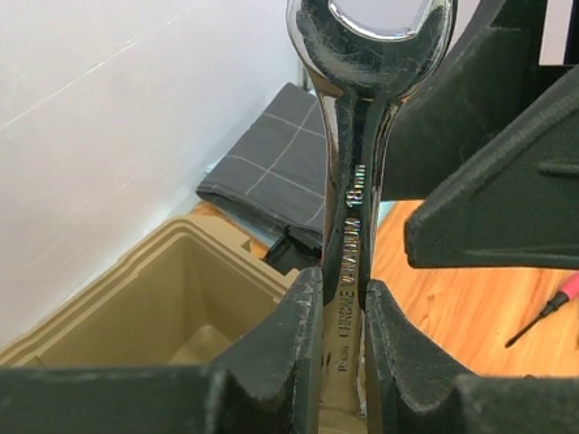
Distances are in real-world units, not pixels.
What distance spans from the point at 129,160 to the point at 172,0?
18.2 centimetres

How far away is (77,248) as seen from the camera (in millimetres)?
590

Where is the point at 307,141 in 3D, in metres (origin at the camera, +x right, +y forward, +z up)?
(0.026, 0.721, 0.106)

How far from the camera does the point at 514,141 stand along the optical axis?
0.348 ft

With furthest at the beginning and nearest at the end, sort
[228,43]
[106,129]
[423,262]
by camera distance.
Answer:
[228,43] → [106,129] → [423,262]

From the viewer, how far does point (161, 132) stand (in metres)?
0.633

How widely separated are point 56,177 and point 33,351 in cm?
19.2

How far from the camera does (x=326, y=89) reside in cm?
11.2

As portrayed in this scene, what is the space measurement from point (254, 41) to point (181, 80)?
5.94 inches

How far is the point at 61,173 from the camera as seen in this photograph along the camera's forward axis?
1.733ft

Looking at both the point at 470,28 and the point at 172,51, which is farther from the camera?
the point at 172,51

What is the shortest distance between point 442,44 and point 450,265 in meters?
0.048

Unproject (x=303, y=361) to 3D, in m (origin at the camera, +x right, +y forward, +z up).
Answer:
(0.002, 0.086, -0.024)

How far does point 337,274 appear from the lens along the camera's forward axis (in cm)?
13.0

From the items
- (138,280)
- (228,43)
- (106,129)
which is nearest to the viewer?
(138,280)

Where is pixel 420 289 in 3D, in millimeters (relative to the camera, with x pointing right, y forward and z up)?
(163, 619, -91)

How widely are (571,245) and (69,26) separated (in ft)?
1.547

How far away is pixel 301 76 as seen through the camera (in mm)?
897

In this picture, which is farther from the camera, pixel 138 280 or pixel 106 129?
pixel 106 129

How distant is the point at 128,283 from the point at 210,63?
1.105 feet

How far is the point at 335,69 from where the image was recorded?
0.109m

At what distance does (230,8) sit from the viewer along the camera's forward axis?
651 mm

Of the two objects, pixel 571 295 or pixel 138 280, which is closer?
pixel 138 280
